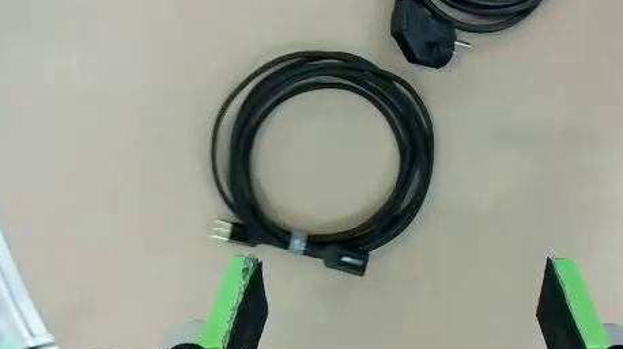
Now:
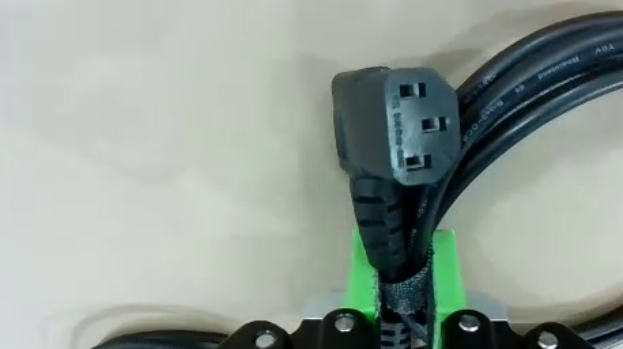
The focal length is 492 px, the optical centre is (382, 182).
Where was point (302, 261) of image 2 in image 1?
out of view
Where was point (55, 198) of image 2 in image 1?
out of view
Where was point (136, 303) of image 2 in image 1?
[277, 45]
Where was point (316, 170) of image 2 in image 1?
out of view
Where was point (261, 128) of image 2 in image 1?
out of view
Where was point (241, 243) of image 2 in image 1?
out of view
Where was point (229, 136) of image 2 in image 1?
out of view
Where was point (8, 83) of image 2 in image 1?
out of view
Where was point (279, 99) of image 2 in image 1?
out of view
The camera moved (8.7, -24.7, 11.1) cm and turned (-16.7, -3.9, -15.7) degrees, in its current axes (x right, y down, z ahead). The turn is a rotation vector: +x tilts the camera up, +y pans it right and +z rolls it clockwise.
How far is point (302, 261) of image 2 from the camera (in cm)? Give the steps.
Same point in image 1: out of view, so can't triangulate
Estimated depth ≈ 16.5 cm
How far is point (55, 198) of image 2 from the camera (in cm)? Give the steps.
Same point in image 1: out of view, so can't triangulate
Estimated depth ≈ 14.8 cm
